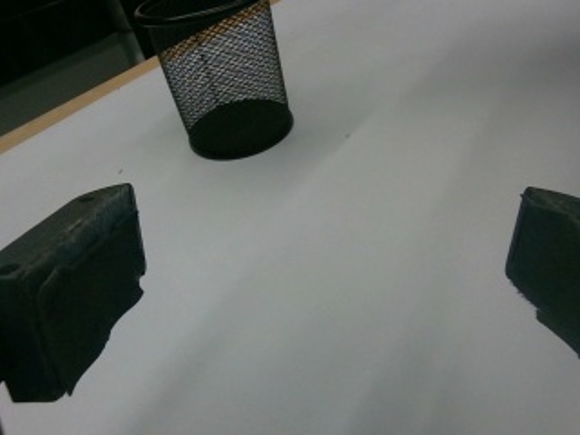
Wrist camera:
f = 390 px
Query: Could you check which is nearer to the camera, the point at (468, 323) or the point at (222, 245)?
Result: the point at (468, 323)
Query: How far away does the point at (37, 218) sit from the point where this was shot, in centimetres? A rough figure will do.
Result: 27 cm
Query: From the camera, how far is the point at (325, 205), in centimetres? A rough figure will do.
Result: 23 cm
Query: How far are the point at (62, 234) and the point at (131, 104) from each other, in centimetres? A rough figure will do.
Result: 37 cm
